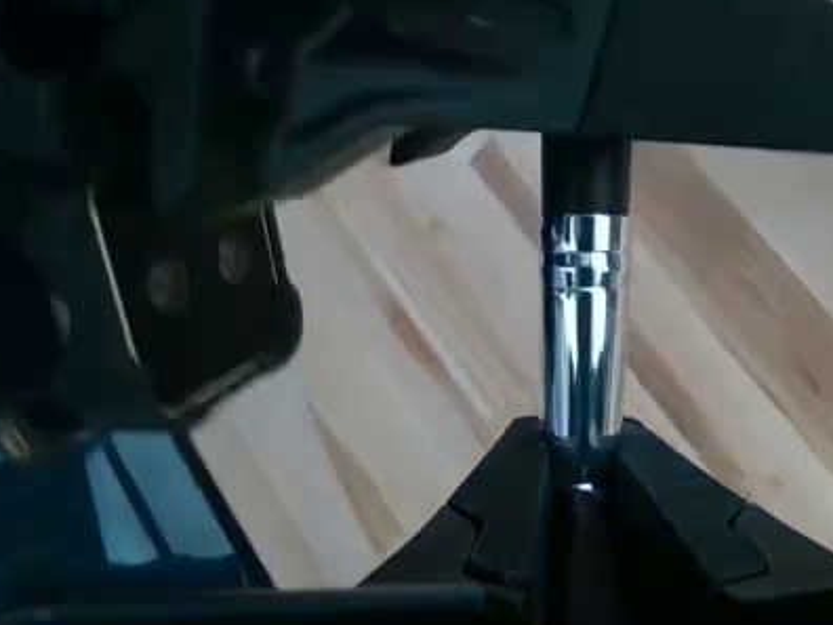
**Question:** What is the maximum extent of the silver ferrule at (585, 253)?
**Answer:** It comes to about 36 millimeters.

**Question:** Hey, how wide's the silver ferrule at (585, 253)?
**Answer:** About 11 millimeters.

**Question:** Estimate depth: the silver ferrule at (585, 253).
**Answer:** Maybe 92 millimeters.

